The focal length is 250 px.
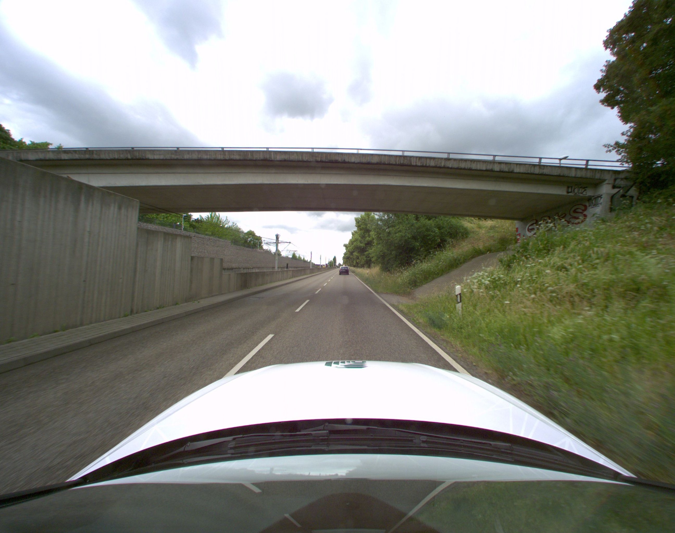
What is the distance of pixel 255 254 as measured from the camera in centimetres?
4443

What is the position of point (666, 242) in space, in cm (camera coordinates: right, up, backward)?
(825, 57, -644)

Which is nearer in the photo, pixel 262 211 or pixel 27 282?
pixel 27 282

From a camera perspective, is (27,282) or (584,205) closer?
(27,282)

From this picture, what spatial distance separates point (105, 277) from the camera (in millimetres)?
6449

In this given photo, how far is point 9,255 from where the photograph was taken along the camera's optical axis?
4.54 m

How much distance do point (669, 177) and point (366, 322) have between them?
13.4 metres

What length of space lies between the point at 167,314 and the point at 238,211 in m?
9.00

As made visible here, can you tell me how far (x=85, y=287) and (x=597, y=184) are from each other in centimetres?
1777

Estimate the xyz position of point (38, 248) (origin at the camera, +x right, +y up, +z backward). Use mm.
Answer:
(-6000, 322, -4987)

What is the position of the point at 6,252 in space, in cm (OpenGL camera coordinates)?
(-604, 22, -454)

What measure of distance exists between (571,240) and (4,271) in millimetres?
13121

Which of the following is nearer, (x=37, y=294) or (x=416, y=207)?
(x=37, y=294)

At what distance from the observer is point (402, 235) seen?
64.1 ft

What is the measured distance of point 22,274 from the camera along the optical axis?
477 centimetres

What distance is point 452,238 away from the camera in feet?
64.2

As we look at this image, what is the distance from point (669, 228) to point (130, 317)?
52.2 feet

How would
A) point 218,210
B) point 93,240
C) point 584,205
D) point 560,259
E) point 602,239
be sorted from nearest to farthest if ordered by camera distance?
point 93,240
point 560,259
point 602,239
point 584,205
point 218,210

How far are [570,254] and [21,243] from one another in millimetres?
12266

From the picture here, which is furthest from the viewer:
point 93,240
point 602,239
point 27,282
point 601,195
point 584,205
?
point 584,205

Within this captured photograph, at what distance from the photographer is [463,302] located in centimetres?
655

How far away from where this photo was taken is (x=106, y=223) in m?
6.41

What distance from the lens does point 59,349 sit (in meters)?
4.51
